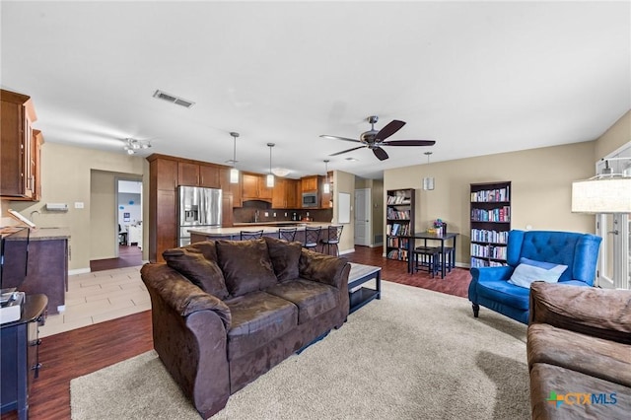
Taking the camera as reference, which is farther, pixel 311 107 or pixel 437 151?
pixel 437 151

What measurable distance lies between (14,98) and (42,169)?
261 centimetres

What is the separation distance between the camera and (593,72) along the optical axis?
2127 millimetres

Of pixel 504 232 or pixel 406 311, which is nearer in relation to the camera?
pixel 406 311

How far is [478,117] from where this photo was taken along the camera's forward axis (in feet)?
10.3

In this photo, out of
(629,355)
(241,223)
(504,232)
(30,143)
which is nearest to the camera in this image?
(629,355)

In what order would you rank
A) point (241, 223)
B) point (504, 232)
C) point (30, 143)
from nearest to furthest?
point (30, 143)
point (504, 232)
point (241, 223)

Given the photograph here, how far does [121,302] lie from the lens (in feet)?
10.9

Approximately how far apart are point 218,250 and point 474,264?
5048mm

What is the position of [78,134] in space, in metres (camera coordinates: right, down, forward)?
(-3.74, -1.19, 3.89)

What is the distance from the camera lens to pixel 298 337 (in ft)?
6.82

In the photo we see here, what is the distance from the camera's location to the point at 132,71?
2.12 metres

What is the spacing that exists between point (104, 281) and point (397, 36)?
5494 mm

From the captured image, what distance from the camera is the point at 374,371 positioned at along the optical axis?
1.92 m

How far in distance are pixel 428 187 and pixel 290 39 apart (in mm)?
4340

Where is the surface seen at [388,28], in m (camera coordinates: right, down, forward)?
(0.48, -1.20, 1.62)

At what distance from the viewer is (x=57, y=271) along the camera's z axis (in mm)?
2980

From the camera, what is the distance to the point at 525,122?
10.9 feet

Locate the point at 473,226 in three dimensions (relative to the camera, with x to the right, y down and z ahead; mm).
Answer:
(3408, 350, 5316)

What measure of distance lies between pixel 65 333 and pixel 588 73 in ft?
17.9

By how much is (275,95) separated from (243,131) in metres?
1.31

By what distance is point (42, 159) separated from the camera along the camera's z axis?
4.38 m
